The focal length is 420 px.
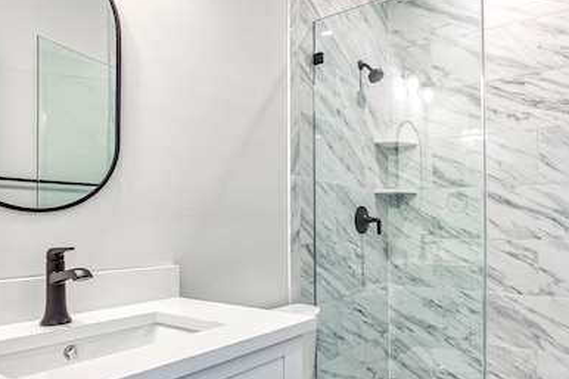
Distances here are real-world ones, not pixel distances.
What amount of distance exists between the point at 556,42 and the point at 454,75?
64 cm

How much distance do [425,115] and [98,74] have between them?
1508mm

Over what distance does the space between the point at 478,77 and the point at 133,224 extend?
5.23 ft

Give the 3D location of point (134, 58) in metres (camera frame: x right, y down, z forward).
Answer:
(-0.43, -0.39, 1.42)

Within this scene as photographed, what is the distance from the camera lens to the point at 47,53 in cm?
125

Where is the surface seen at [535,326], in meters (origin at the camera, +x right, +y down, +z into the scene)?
(1.37, 0.74, 2.00)

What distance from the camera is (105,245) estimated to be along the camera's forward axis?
4.18 feet

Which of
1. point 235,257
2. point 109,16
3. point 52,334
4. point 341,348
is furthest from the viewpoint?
point 341,348

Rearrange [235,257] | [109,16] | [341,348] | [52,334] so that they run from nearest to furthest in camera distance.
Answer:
1. [52,334]
2. [109,16]
3. [235,257]
4. [341,348]

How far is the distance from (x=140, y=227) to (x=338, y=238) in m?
1.02

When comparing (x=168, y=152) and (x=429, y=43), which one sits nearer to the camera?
(x=168, y=152)

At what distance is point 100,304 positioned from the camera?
1.22m

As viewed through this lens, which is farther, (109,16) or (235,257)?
(235,257)

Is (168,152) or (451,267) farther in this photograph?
(451,267)

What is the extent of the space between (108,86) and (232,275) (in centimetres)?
74

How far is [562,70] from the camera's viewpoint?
81.2 inches

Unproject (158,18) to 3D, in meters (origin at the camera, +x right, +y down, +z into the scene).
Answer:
(-0.38, -0.53, 1.50)

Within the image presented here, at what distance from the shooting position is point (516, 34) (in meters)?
2.23

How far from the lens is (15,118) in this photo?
3.85 feet

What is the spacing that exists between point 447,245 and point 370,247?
0.43 metres

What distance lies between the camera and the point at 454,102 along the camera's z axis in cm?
203

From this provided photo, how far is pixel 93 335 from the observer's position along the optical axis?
1069 mm

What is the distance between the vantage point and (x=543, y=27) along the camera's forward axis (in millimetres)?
2141
